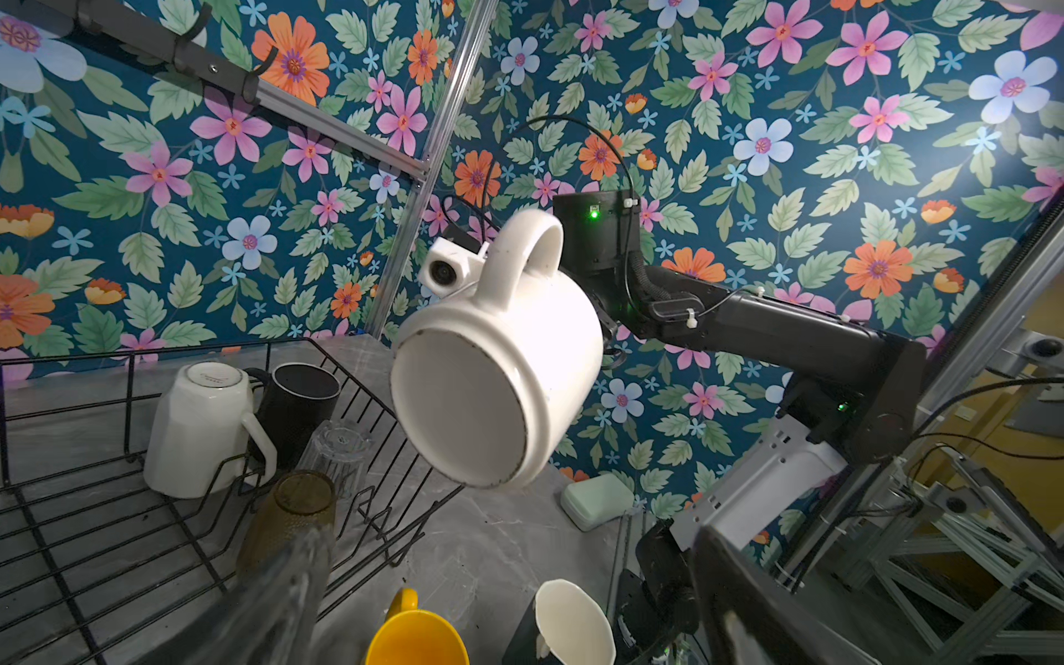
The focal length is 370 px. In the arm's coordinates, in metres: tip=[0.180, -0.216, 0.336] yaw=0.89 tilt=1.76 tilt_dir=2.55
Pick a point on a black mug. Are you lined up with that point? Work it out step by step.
Black mug: pixel (300, 397)
Going straight down, the gripper lands: below the picture
Offset right in the picture ~ -0.177 m
Offset up in the picture ~ 0.320 m
Picture right, in the arm's axes = (cos(yaw), sin(yaw)) = (cos(0.89), sin(0.89)) = (0.629, 0.777)
Picture up, in the arm's axes = (-sin(yaw), cos(yaw)) = (-0.777, 0.629)
Move = offset right * picture right + offset up * picture up = -0.177 * (0.629, 0.777) + 0.320 * (-0.777, 0.629) = (-0.360, 0.064) m
Goal = tip + move = (0.180, -0.216) + (-0.360, 0.064) = (-0.180, -0.152) m
Length of the move = sqrt((-0.360)**2 + 0.064**2) = 0.366 m
Lined up (within 0.02 m)? 0.366 >= 0.02, so no
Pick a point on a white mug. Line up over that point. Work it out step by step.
White mug: pixel (198, 425)
Going straight down, the gripper lands: below the picture
Offset right in the picture ~ -0.230 m
Offset up in the picture ~ 0.245 m
Picture right, in the arm's axes = (cos(yaw), sin(yaw)) = (cos(0.89), sin(0.89)) = (0.629, 0.777)
Picture up, in the arm's axes = (-sin(yaw), cos(yaw)) = (-0.777, 0.629)
Move = offset right * picture right + offset up * picture up = -0.230 * (0.629, 0.777) + 0.245 * (-0.777, 0.629) = (-0.335, -0.025) m
Goal = tip + move = (0.180, -0.216) + (-0.335, -0.025) = (-0.155, -0.241) m
Length of the move = sqrt((-0.335)**2 + (-0.025)**2) = 0.336 m
Lined up already (within 0.02 m)? 0.336 >= 0.02, so no
